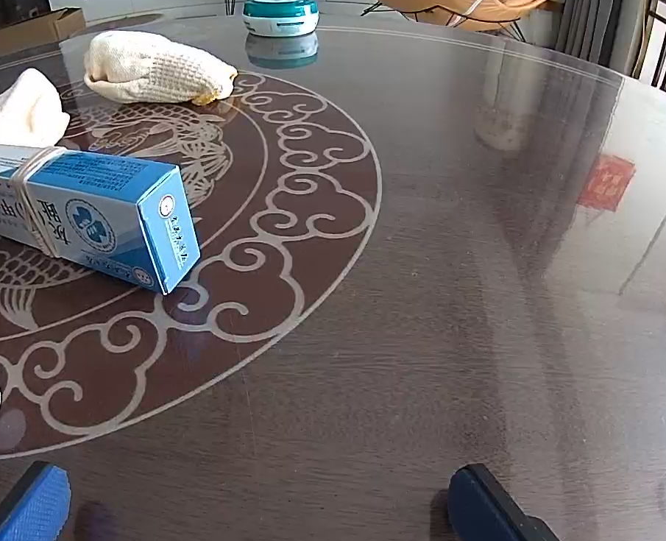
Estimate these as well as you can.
the spot at pixel (268, 142) z-depth:
0.236m.
depth of the spot at pixel (560, 486):
0.114m.
farthest of the spot at pixel (89, 369) and the spot at pixel (222, 86):
The spot at pixel (222, 86).
direct distance the spot at pixel (431, 294)–the spot at pixel (268, 142):
0.126m.
the spot at pixel (431, 294) distance from lens:
0.164m.
the spot at pixel (363, 328) depth (from camera):
0.151m.
distance between the spot at pixel (560, 486) and the spot at pixel (20, 439):
0.169m.
